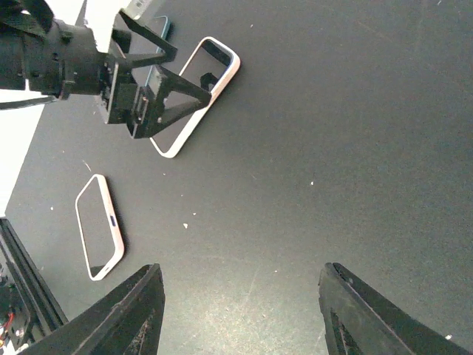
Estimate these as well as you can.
Euclidean distance to the phone at pixel (100, 236) from fingertips (millimeters) = 370
